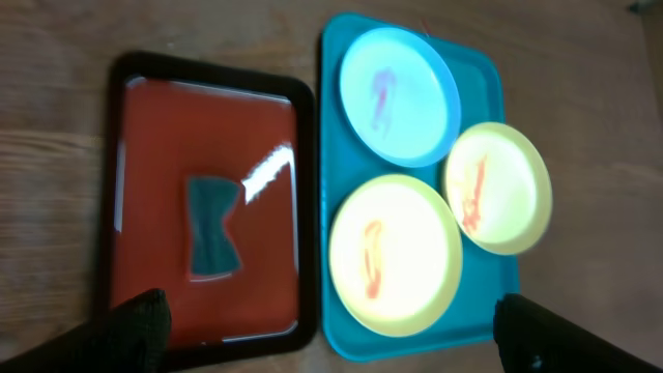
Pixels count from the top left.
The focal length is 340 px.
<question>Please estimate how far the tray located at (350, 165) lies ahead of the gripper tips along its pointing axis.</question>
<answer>Still 0.305 m.</answer>
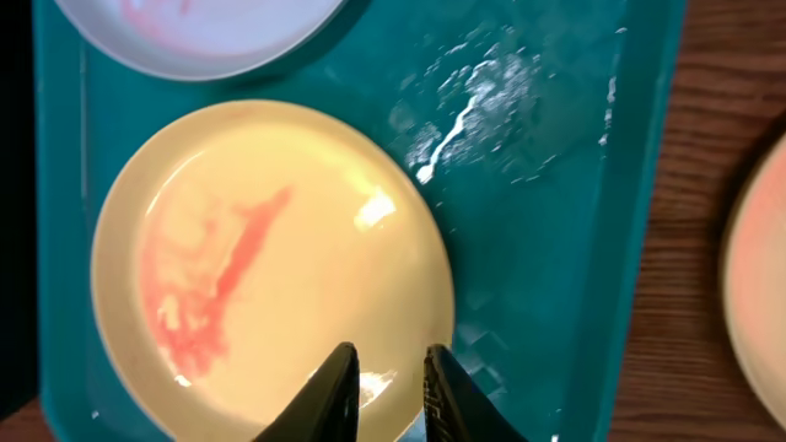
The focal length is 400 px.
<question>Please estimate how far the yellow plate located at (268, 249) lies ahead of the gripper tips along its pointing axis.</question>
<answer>Still 0.110 m.</answer>
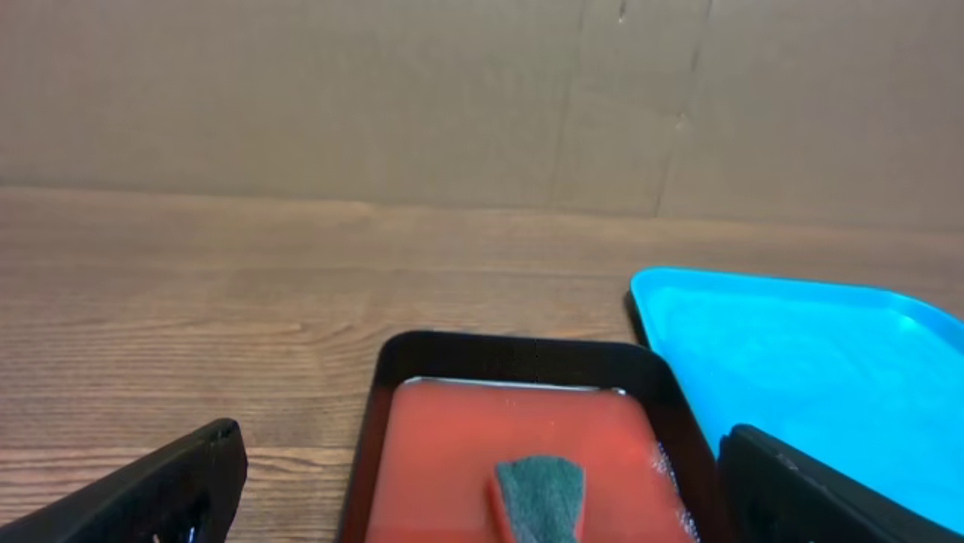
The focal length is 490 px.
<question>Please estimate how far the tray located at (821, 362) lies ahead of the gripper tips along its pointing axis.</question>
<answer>Still 0.253 m.</answer>
